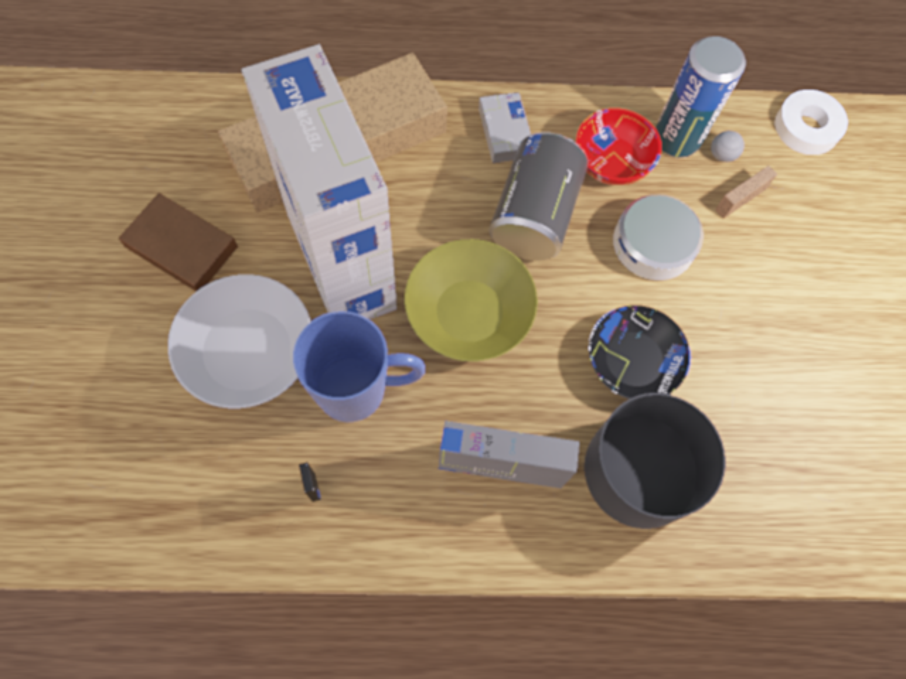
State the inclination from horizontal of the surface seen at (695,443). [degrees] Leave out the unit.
88
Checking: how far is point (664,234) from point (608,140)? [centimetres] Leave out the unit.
13.7
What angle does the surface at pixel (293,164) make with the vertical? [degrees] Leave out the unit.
90
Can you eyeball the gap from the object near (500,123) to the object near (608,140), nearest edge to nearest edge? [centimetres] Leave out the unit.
4.4
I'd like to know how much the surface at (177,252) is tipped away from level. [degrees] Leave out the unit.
0
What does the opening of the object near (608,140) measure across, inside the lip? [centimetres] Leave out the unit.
8.4
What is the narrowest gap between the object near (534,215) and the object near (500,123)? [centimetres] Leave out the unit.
0.8
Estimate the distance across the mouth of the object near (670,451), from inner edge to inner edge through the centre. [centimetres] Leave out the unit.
10.5
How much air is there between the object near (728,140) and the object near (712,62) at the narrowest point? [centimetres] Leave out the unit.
0.9
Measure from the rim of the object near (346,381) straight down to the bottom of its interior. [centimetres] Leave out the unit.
9.7
